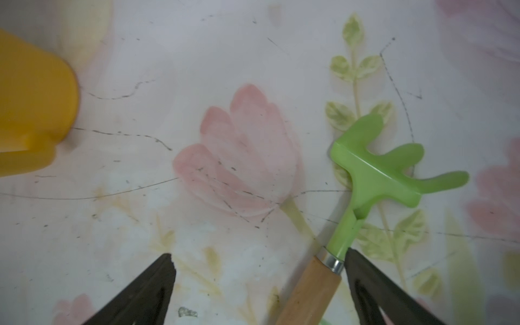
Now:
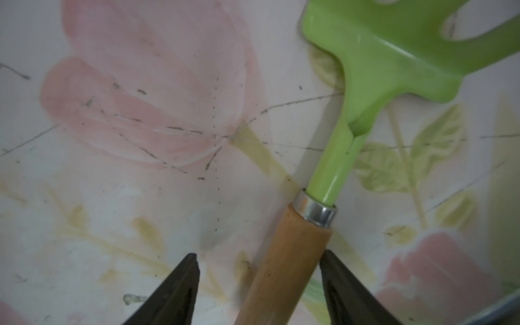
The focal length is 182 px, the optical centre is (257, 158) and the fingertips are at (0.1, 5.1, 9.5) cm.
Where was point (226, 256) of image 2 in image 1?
[262, 288]
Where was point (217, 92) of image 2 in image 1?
[277, 177]
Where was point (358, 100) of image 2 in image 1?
[360, 197]
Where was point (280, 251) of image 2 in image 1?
[307, 286]
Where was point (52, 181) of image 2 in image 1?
[161, 211]
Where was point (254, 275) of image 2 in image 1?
[283, 306]
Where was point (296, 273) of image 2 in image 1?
[316, 304]
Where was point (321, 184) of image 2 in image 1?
[336, 245]
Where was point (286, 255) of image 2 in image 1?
[310, 289]
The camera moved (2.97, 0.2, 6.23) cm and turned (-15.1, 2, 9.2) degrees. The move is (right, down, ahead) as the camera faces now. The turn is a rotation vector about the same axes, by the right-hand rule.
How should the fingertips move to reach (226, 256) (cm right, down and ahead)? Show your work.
Same point in image 1: (262, 288)
Lens distortion: small
Without the rotation = (262, 288) rotated by (15.1, -2, -9.2) degrees = (270, 224)
Disparity in x = 270 - 226 = 44 px
Pixels from centre = 270 - 257 = 13 px
Depth = (focal length * move right - pixels from centre * move ahead) / disparity = (182 * 2.97 - 13 * 6.23) / 44 = (540.54 - 80.99) / 44 = 459.55 / 44 = 10.4 cm
Right of the camera ≈ -1.8 cm
Down from the camera ≈ 5.2 cm
Offset = (right, down, depth) - fingertips = (-1.8, 5.2, 10.4) - (0.1, 5.1, 9.5) = (-1.9, 0.1, 0.9) cm
Would closing now pinch that exact spot? maybe
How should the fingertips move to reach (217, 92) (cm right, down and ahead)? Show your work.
Same point in image 1: (277, 177)
Lens distortion: small
Without the rotation = (277, 177) rotated by (15.1, -2, -9.2) degrees = (270, 126)
Disparity in x = 270 - 217 = 53 px
Pixels from centre = 270 - 257 = 13 px
Depth = (focal length * move right - pixels from centre * move ahead) / disparity = (182 * 2.97 - 13 * 6.23) / 53 = (540.54 - 80.99) / 53 = 459.55 / 53 = 8.7 cm
Right of the camera ≈ -1.9 cm
Down from the camera ≈ -2.9 cm
Offset = (right, down, depth) - fingertips = (-1.9, -2.9, 8.7) - (0.1, 5.1, 9.5) = (-2.0, -8.0, -0.8) cm
Would closing now pinch that exact spot? no
